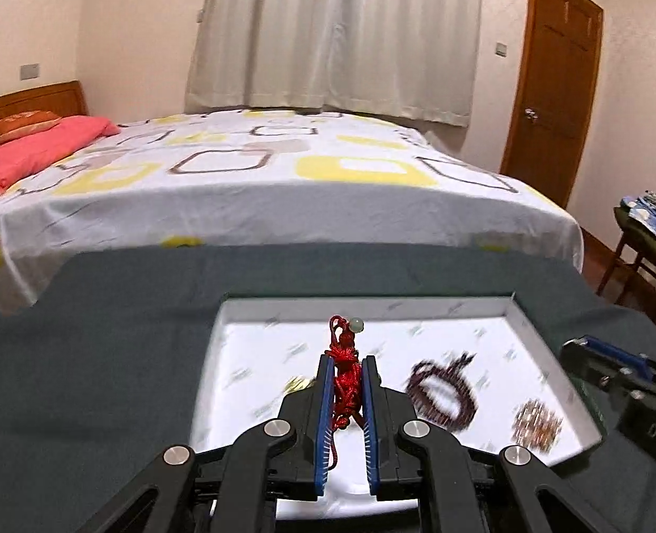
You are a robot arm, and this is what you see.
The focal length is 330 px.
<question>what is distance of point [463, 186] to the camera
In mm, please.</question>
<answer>584 mm</answer>
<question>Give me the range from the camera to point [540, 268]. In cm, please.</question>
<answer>51.4 cm</answer>
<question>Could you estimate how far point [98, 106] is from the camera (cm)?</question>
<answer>153.0 cm</answer>
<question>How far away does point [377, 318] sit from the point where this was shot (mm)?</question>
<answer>337 mm</answer>
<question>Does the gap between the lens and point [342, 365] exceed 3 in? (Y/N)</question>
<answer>Y</answer>
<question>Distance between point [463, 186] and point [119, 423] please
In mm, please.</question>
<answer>646 mm</answer>
